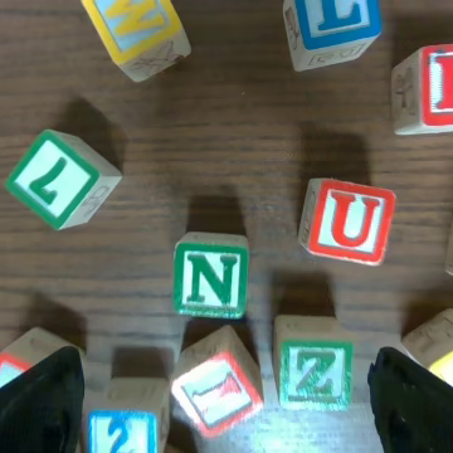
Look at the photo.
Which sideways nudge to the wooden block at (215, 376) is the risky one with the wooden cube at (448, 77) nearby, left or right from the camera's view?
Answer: right
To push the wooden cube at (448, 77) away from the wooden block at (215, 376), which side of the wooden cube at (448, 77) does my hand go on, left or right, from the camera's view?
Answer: left
